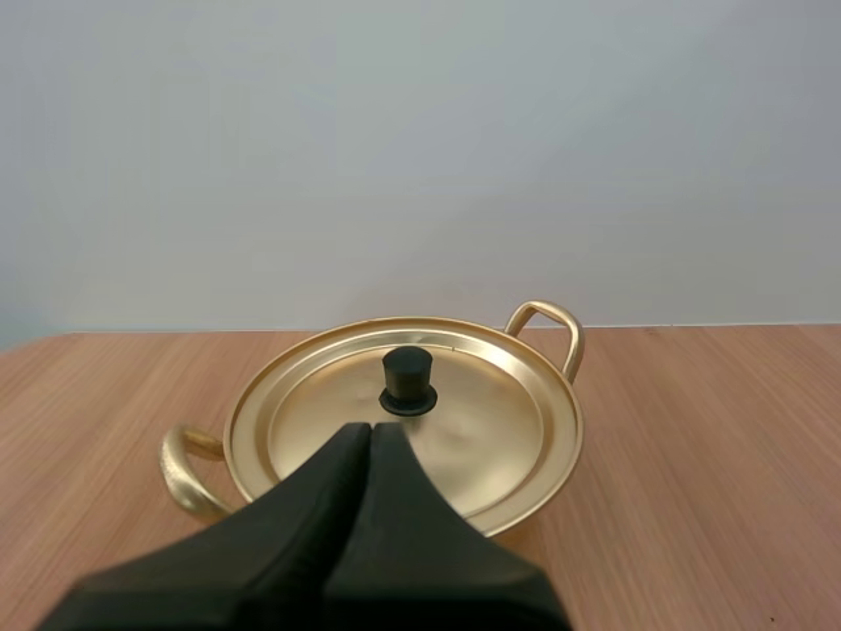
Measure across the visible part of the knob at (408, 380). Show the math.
Physical size ≈ 3.2 cm
Edges: (408, 346), (408, 416)
Apparent size = 416 - 346 = 70 px
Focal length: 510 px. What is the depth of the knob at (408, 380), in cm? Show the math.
Distance = focal length * physical size / apparent size = 510 * 3.2 / 70 = 23.3 cm
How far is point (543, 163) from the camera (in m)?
0.373
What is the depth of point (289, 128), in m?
0.358
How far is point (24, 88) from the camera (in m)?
0.342
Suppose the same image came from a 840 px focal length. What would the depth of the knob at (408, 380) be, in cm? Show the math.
Distance = focal length * physical size / apparent size = 840 * 3.2 / 70 = 38.4 cm
